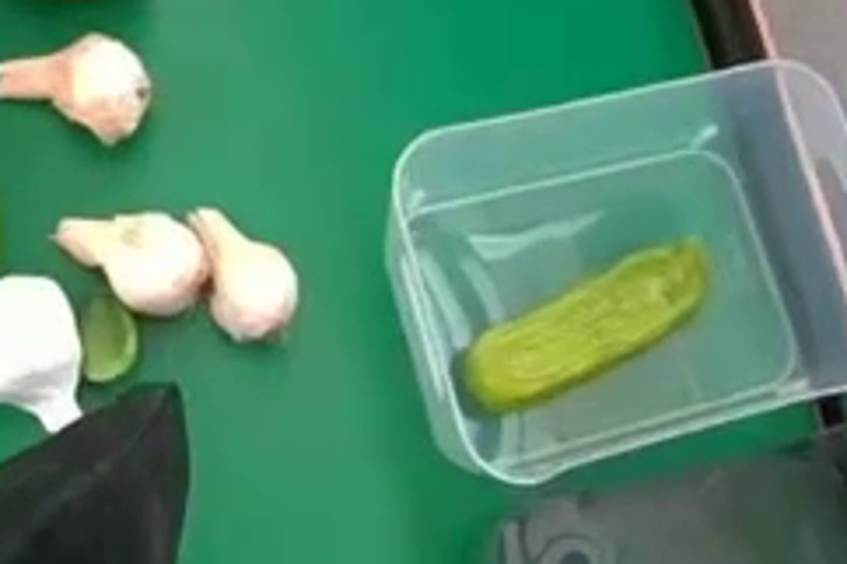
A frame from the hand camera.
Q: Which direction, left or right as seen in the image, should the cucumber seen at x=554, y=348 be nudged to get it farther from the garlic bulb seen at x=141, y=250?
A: right
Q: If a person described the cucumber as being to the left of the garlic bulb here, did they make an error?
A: yes
